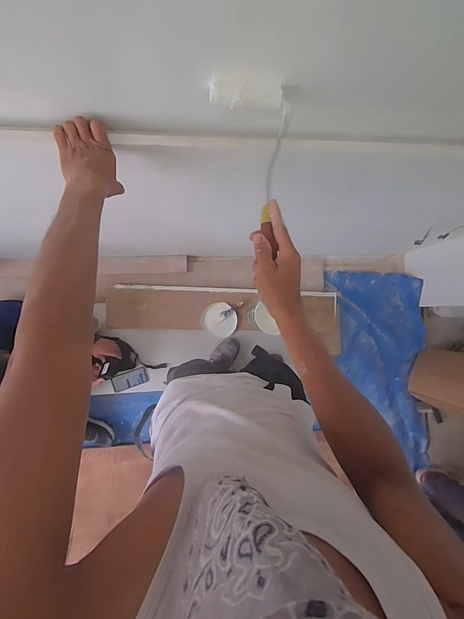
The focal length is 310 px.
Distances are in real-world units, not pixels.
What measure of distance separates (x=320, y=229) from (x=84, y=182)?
151.2 centimetres

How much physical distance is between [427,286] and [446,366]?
0.445 m

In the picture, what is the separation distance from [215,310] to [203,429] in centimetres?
100.4

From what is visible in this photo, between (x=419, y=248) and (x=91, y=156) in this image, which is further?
(x=419, y=248)

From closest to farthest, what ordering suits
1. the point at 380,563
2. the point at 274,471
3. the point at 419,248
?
the point at 380,563 → the point at 274,471 → the point at 419,248

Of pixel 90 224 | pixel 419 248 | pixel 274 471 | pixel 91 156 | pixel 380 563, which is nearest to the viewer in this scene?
pixel 380 563

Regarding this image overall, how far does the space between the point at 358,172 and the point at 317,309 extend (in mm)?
697

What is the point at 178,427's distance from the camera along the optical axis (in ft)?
1.559

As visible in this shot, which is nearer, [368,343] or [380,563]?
[380,563]

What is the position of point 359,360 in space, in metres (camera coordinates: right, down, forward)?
(0.682, 0.273, 1.637)

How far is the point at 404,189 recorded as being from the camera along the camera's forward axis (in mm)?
1421

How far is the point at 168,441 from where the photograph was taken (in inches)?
18.21

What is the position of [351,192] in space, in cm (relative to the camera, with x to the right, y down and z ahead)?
(61.0, -59.6, 155.7)

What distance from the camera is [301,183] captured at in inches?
62.68

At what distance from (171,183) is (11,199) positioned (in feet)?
3.107

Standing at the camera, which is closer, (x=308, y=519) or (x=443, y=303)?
(x=308, y=519)

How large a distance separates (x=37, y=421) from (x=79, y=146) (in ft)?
1.382

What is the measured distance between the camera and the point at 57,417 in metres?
0.264

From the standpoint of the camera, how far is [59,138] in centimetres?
48.4

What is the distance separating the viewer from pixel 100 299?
132.9 cm

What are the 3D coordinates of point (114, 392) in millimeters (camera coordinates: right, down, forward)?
(-521, 368, 1362)

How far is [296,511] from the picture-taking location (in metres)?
0.266

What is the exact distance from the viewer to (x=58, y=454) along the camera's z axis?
25.2cm
